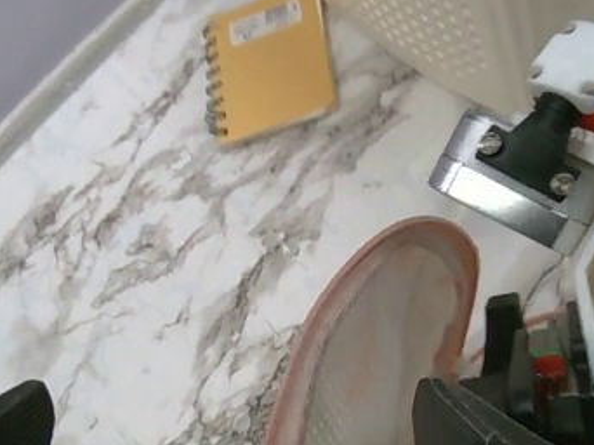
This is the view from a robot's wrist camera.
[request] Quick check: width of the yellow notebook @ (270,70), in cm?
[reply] 8.1 cm
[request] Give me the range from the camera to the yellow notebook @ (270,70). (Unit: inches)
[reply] 19.1 in
